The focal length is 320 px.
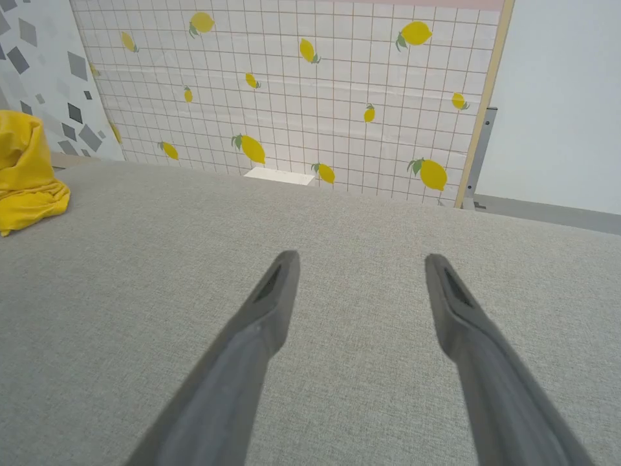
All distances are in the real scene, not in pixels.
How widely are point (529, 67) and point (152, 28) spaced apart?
1068 millimetres

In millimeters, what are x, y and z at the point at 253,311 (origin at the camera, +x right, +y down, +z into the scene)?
(-14, 20, 83)

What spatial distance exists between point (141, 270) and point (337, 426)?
0.24 m

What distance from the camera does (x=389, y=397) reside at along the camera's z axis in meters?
0.22

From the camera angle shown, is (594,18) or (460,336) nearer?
(460,336)

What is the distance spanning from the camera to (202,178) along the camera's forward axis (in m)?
0.53

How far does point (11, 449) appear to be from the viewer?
220 millimetres

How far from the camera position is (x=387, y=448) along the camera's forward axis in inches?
7.64

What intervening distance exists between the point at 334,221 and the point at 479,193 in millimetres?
835

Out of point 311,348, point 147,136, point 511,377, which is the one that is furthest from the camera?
point 147,136

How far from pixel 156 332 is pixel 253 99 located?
0.85 m

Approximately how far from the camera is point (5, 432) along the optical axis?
229 millimetres

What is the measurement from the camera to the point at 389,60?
2.566ft

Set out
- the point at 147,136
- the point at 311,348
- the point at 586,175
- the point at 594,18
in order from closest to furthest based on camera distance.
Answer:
the point at 311,348 → the point at 594,18 → the point at 586,175 → the point at 147,136

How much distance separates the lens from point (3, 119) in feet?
1.34

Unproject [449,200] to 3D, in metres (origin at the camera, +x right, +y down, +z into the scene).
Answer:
(0.414, -0.096, 0.904)

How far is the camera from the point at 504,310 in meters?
0.27

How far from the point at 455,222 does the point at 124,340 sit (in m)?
0.37

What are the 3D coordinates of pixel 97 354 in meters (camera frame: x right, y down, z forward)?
(-0.165, 0.095, 0.266)

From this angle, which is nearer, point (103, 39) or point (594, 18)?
point (594, 18)

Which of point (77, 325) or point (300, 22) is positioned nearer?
point (77, 325)

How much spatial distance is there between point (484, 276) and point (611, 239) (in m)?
0.24

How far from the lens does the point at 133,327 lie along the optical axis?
0.927ft
